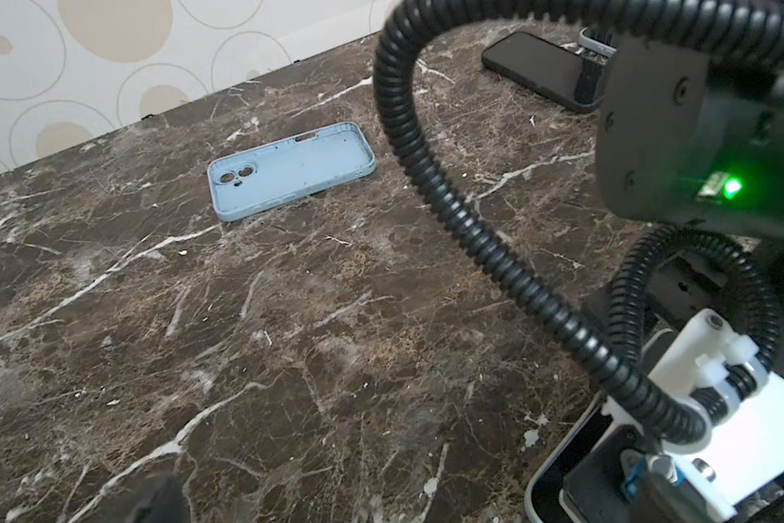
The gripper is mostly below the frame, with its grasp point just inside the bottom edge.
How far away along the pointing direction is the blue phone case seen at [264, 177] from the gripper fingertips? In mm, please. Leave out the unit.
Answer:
359
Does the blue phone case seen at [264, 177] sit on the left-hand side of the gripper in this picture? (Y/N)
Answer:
Y
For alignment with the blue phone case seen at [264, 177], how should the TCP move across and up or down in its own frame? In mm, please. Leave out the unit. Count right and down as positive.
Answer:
-128, 70
